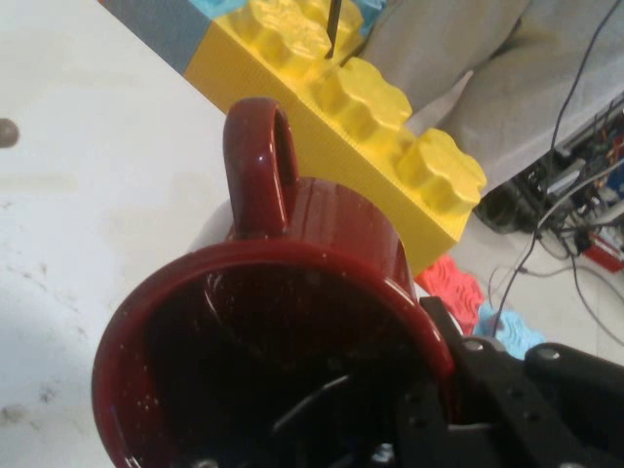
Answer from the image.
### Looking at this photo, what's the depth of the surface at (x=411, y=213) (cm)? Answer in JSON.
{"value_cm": 81.2}

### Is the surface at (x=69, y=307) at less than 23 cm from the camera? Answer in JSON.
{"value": false}

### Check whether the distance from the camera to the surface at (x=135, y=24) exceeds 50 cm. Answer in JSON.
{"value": true}

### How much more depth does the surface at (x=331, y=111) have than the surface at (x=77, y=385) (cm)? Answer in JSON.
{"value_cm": 47.9}

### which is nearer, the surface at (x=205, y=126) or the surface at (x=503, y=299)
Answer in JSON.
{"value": "surface at (x=205, y=126)"}

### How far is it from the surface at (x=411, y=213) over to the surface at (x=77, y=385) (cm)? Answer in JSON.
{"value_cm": 56.3}

